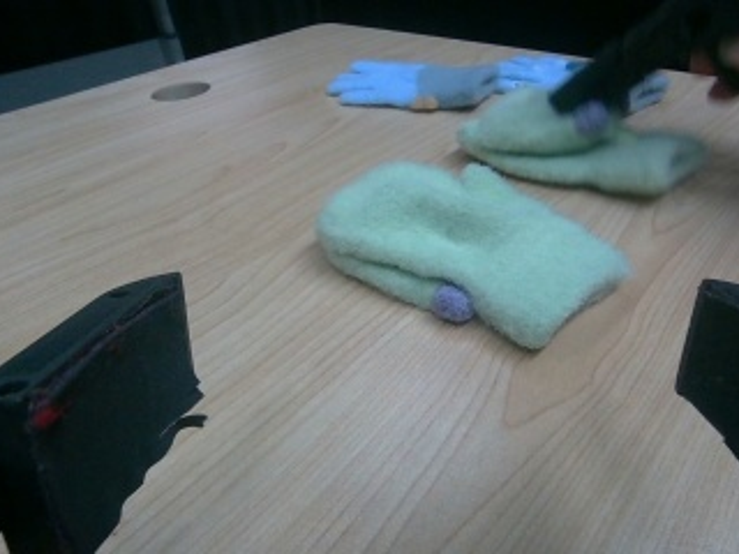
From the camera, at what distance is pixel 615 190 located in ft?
0.812

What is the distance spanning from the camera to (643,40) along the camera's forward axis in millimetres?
206

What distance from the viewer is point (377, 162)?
296 millimetres

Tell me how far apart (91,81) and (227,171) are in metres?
1.582

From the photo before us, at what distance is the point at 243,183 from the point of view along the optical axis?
28.7cm

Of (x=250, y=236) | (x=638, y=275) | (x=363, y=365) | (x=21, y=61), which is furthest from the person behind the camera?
(x=21, y=61)

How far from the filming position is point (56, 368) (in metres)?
0.062

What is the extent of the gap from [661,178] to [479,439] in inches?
6.57

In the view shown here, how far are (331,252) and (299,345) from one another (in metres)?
0.045

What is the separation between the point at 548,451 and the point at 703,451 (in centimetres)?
4.3

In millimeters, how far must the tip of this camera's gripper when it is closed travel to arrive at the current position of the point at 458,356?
64

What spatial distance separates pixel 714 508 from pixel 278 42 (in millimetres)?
565

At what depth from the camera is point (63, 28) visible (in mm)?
1583

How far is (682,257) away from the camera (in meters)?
0.205

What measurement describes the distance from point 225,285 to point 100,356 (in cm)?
14.8

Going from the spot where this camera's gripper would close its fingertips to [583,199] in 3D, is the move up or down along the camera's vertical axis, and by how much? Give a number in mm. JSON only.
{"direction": "up", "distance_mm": 46}

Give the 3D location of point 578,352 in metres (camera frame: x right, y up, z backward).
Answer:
(0.072, -0.026, -0.169)

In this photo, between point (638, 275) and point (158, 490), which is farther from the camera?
point (638, 275)

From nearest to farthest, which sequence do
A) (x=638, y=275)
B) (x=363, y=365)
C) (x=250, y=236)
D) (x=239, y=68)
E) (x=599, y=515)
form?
1. (x=599, y=515)
2. (x=363, y=365)
3. (x=638, y=275)
4. (x=250, y=236)
5. (x=239, y=68)

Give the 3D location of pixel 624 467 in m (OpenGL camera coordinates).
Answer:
(0.070, -0.052, -0.135)

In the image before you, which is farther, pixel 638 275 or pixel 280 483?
pixel 638 275

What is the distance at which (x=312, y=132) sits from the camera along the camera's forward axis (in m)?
0.339

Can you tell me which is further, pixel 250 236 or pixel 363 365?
pixel 250 236

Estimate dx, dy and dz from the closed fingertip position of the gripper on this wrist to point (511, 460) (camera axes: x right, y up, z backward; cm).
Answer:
(2.6, -4.4, -2.6)

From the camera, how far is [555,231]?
0.191 metres

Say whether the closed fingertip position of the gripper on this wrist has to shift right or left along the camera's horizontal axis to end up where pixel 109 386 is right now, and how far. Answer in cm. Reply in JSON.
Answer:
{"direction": "left", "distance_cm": 4.9}

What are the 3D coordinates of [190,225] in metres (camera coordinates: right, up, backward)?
(-0.090, 0.026, -0.256)
